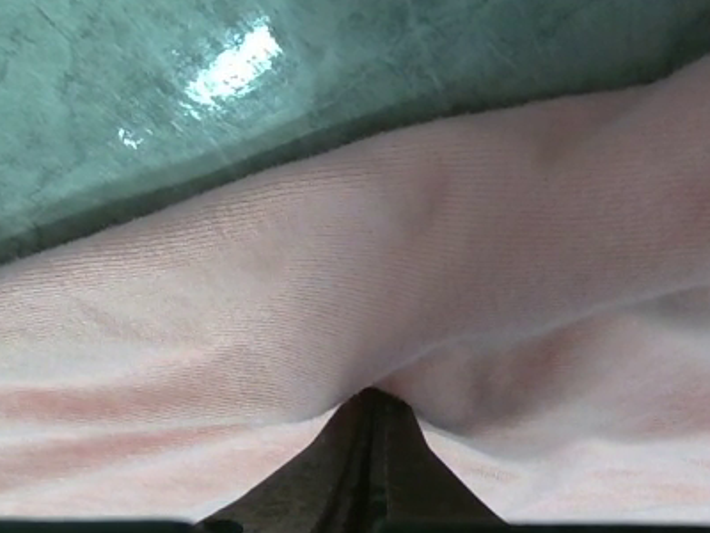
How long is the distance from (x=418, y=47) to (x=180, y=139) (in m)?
0.036

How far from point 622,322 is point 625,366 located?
1.3cm

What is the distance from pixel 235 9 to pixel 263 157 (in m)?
0.022

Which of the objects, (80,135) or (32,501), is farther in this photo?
(32,501)

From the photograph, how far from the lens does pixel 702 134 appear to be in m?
0.079

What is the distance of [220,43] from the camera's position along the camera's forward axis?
0.280 feet

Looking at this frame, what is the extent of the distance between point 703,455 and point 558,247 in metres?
0.078

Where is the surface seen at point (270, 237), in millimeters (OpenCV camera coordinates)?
(-12, -4, 105)

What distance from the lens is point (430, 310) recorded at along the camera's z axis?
0.108 meters

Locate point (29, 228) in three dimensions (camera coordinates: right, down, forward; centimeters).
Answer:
(-5.2, -0.6, 11.6)

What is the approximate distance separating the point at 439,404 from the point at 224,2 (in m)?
0.082

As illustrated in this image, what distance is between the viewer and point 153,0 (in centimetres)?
8.2

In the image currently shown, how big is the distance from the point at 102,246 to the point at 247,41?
45 millimetres

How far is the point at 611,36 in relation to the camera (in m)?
0.078

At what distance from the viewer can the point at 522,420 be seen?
0.434 ft

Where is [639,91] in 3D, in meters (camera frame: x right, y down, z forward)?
(0.034, -0.021, 0.082)

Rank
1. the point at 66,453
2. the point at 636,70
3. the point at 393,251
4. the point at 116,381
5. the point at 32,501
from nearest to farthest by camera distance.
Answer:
the point at 636,70
the point at 393,251
the point at 116,381
the point at 66,453
the point at 32,501

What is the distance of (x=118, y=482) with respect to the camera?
186 mm

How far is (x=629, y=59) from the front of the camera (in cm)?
8.0

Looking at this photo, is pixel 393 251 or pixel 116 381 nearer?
pixel 393 251

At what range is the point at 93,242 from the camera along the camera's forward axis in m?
0.114

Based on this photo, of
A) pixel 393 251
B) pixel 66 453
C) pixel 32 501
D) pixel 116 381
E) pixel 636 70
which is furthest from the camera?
pixel 32 501

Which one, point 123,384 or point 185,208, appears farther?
point 123,384
